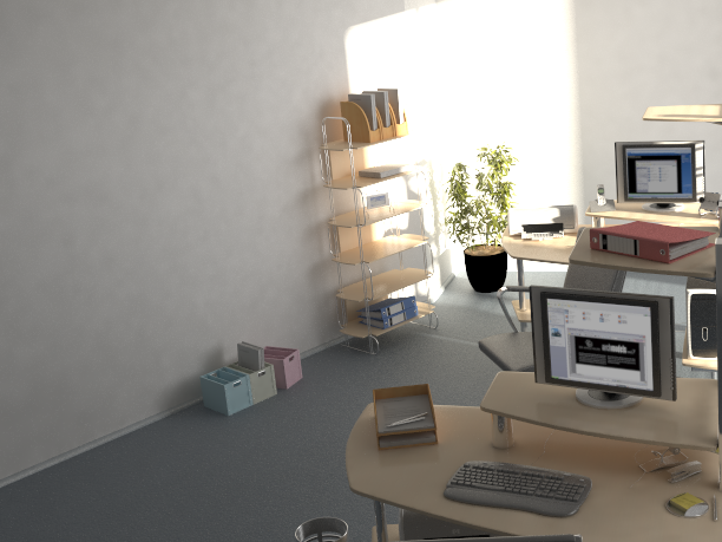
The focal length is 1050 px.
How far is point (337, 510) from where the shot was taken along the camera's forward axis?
16.5 feet

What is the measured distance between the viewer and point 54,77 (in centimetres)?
552

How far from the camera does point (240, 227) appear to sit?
649 centimetres

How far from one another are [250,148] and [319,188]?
63 cm

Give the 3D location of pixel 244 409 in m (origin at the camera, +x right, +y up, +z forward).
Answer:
(-0.69, -0.82, 6.28)

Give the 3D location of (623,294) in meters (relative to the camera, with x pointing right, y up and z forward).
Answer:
(0.90, -0.08, 3.59)

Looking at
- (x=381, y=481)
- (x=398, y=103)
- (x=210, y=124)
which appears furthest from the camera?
(x=398, y=103)

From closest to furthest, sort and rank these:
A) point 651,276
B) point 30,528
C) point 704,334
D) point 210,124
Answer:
point 30,528 → point 704,334 → point 210,124 → point 651,276

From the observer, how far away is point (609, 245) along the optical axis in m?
3.49

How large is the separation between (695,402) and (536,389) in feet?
1.90

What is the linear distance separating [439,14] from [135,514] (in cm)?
451

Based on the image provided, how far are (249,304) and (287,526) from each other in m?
1.99

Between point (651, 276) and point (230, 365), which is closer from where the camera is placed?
point (230, 365)

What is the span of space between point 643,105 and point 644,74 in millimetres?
227

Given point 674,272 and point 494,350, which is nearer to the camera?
point 674,272

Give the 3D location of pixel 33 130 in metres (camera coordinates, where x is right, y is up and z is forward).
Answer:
(-1.71, 0.73, 5.48)

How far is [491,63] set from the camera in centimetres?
791

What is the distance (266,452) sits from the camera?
569 centimetres

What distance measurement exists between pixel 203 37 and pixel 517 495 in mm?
3665

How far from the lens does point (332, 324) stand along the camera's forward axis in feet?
23.5

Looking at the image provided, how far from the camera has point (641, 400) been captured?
374cm

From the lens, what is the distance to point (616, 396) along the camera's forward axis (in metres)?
3.77

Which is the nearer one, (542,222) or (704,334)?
(704,334)
